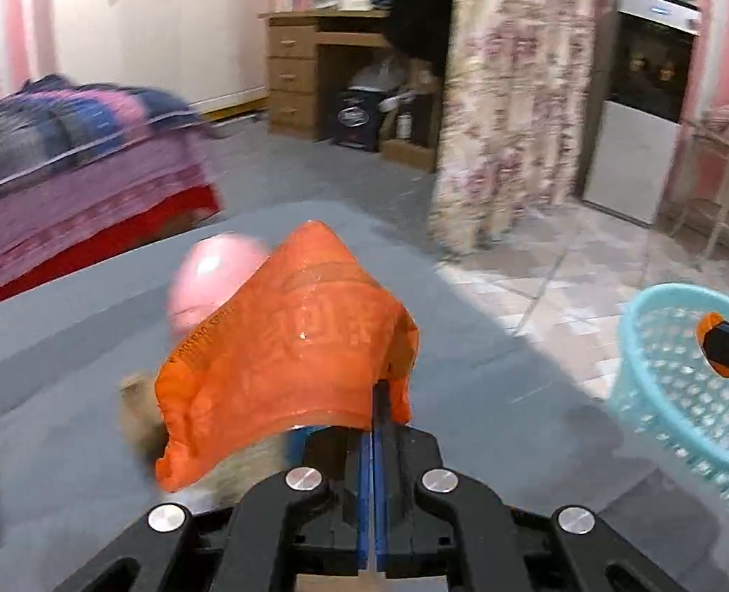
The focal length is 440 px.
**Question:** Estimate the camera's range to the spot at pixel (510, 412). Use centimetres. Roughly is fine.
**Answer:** 27 cm or so.

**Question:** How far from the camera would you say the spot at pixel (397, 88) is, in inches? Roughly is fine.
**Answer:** Close to 80 in.

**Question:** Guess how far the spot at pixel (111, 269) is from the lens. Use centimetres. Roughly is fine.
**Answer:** It's 37 cm away.

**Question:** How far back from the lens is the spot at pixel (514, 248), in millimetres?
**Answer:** 1418 mm.

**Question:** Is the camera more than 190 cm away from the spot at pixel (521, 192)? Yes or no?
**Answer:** no

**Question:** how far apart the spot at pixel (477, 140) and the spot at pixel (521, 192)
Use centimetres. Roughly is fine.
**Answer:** 39 cm

